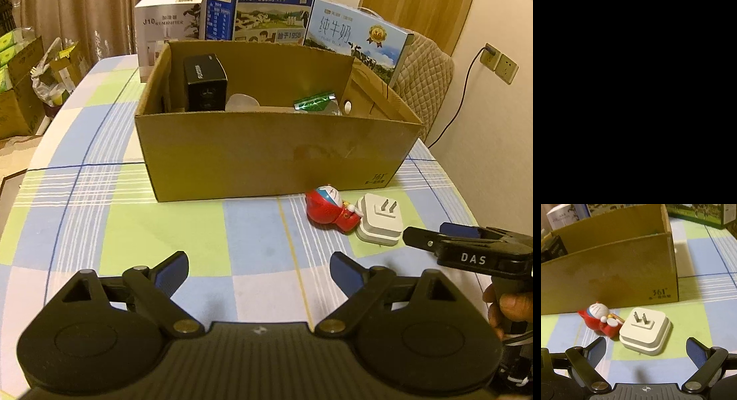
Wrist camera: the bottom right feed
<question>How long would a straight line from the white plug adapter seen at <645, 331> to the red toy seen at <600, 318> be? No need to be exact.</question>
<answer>about 7 cm</answer>
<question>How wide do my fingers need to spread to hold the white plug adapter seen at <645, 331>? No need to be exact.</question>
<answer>about 7 cm</answer>
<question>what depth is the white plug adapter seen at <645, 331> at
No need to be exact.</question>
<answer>about 21 cm</answer>
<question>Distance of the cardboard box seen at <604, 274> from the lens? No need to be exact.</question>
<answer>about 23 cm</answer>
